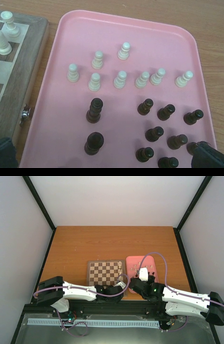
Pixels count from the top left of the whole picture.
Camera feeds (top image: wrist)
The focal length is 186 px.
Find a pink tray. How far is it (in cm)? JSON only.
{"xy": [141, 30], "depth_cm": 31.0}
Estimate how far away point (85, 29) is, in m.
0.294
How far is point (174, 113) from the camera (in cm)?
24.8
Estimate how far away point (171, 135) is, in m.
0.233
